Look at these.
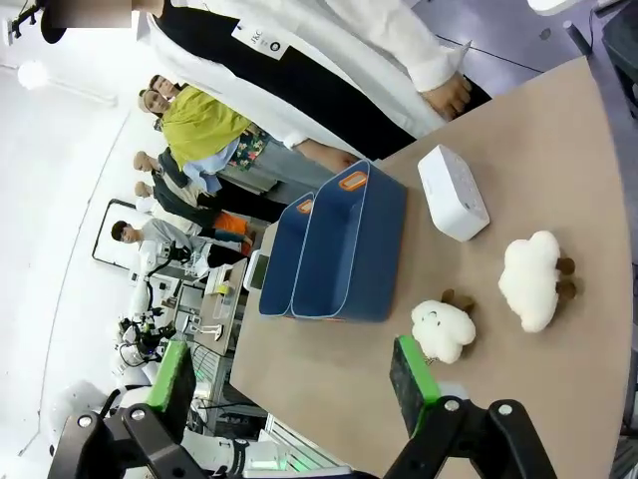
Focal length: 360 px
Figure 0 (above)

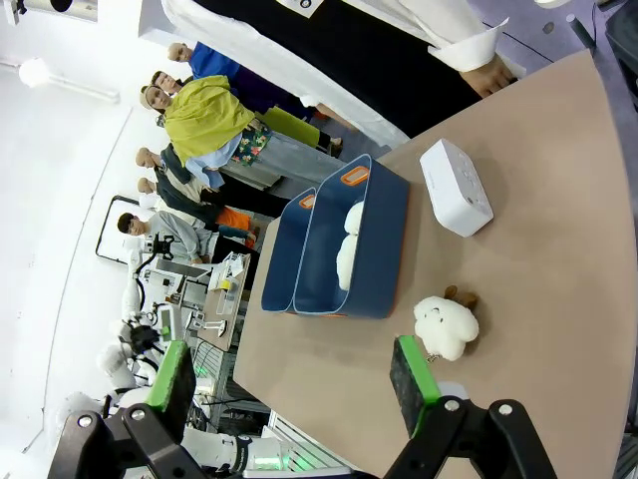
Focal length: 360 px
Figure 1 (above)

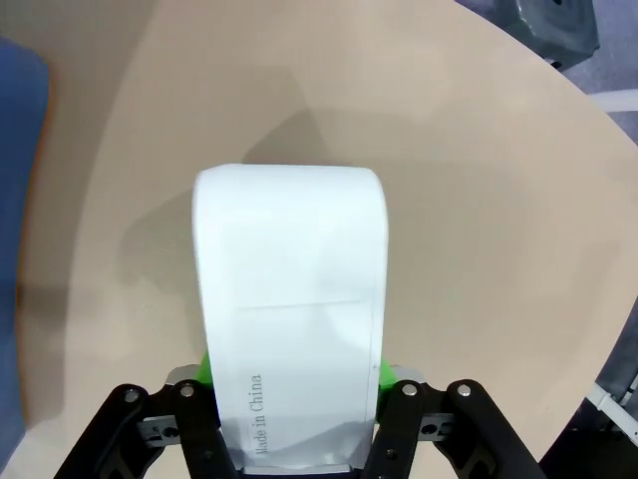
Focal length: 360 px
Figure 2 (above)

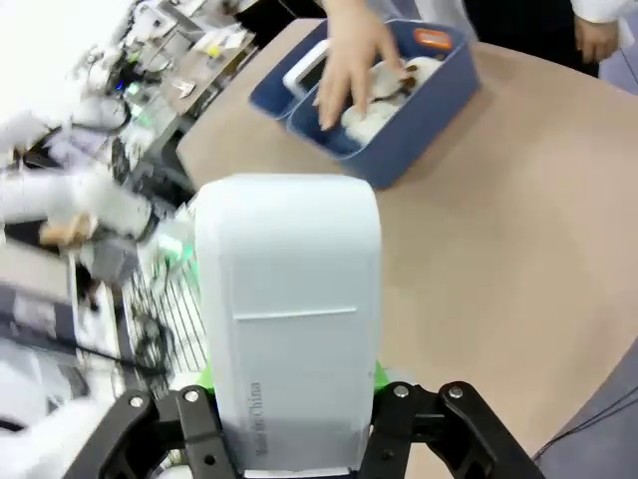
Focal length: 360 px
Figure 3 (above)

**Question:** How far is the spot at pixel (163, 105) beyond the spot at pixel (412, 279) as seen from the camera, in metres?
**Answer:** 1.59 m

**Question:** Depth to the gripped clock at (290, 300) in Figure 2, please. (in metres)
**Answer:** 0.09 m

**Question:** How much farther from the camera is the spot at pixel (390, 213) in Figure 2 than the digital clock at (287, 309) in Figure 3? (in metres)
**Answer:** 0.07 m

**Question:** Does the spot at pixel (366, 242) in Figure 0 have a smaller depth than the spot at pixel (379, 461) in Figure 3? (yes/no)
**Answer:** No

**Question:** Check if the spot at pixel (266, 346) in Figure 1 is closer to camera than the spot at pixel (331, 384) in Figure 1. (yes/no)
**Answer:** No

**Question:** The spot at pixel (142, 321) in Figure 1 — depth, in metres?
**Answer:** 1.22 m

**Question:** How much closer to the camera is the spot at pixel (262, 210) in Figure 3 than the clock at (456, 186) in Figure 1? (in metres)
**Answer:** 0.34 m

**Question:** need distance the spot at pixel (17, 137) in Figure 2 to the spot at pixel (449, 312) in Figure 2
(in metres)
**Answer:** 0.22 m

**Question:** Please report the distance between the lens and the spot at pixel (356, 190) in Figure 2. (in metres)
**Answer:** 0.09 m

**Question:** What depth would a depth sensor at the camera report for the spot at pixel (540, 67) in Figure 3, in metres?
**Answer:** 0.44 m

